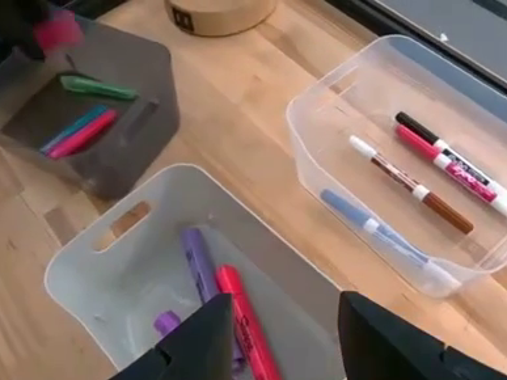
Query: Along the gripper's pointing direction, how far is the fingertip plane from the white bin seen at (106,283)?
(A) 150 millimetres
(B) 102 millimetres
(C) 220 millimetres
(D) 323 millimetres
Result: C
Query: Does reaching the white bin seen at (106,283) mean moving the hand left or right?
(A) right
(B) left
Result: B
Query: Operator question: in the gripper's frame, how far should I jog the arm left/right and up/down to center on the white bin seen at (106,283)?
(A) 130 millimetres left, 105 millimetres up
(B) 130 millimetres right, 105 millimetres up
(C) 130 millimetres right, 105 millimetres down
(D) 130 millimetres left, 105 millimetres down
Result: D
